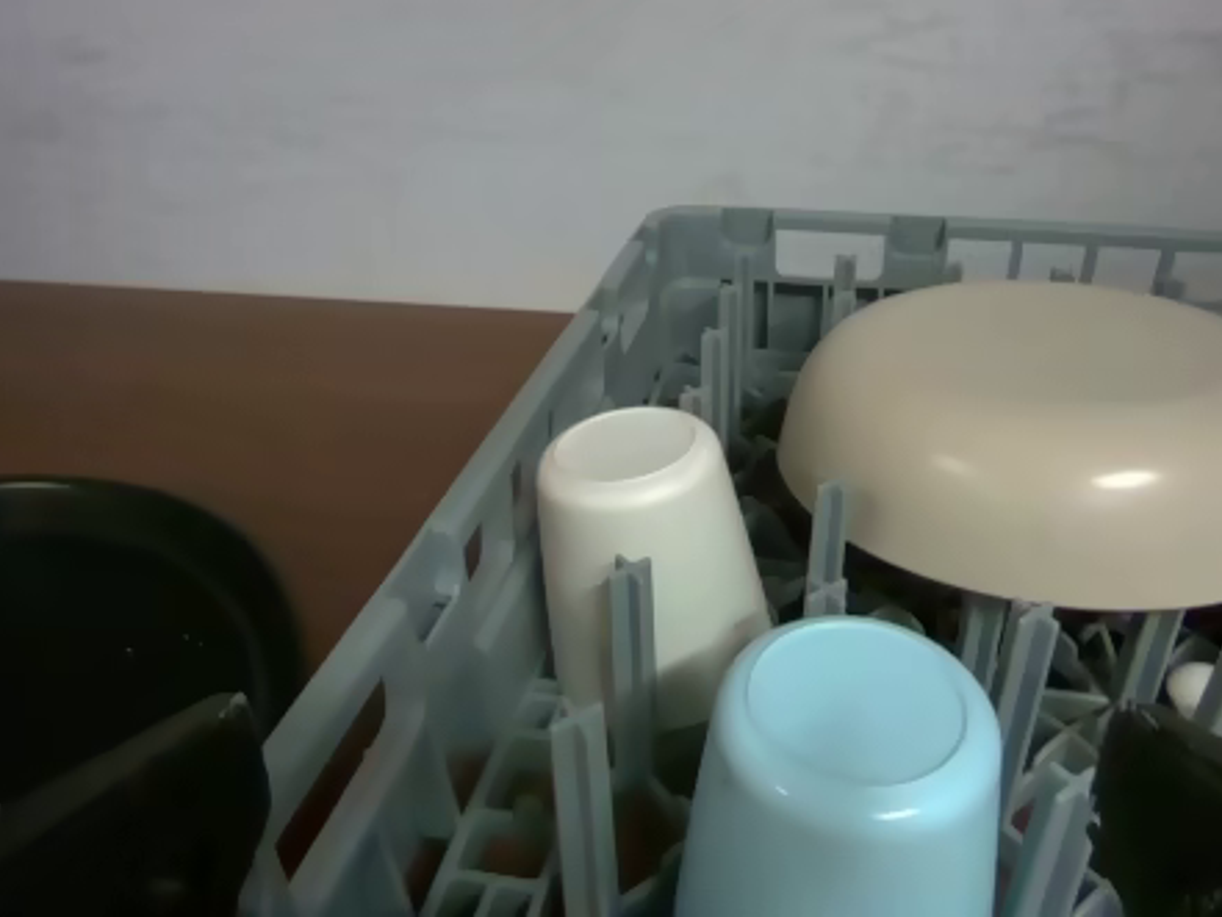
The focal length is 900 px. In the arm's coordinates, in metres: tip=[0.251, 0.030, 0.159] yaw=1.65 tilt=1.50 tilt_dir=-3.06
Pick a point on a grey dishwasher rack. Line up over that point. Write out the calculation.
Grey dishwasher rack: at (497, 519)
Where the gripper would land: below the picture
Gap right in the picture ≈ -0.058 m
Gap up in the picture ≈ 0.162 m
Picture right, in the arm's axes = (cos(yaw), sin(yaw)) = (cos(1.65), sin(1.65)) = (-0.079, 0.997)
Picture up, in the arm's axes = (-sin(yaw), cos(yaw)) = (-0.997, -0.079)
Move = gap right × picture right + gap up × picture up = -0.058 × (-0.079, 0.997) + 0.162 × (-0.997, -0.079) = (-0.157, -0.071) m
Goal = tip + move = (0.251, 0.030) + (-0.157, -0.071) = (0.094, -0.041) m
Distance to move = √((-0.157)² + (-0.071)²) = 0.172 m
Lined up before moving (within 0.02 m)? 0.172 ≥ 0.02, so no
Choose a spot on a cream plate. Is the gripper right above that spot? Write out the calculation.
Cream plate: at (1054, 433)
Where the gripper would land: below the picture
Gap right in the picture ≈ 0.118 m
Gap up in the picture ≈ 0.184 m
Picture right, in the arm's axes = (cos(yaw), sin(yaw)) = (cos(1.65), sin(1.65)) = (-0.079, 0.997)
Picture up, in the arm's axes = (-sin(yaw), cos(yaw)) = (-0.997, -0.079)
Move = gap right × picture right + gap up × picture up = 0.118 × (-0.079, 0.997) + 0.184 × (-0.997, -0.079) = (-0.193, 0.103) m
Goal = tip + move = (0.251, 0.030) + (-0.193, 0.103) = (0.058, 0.133) m
Distance to move = √((-0.193)² + 0.103²) = 0.219 m
Lined up (within 0.02 m)? 0.219 ≥ 0.02, so no
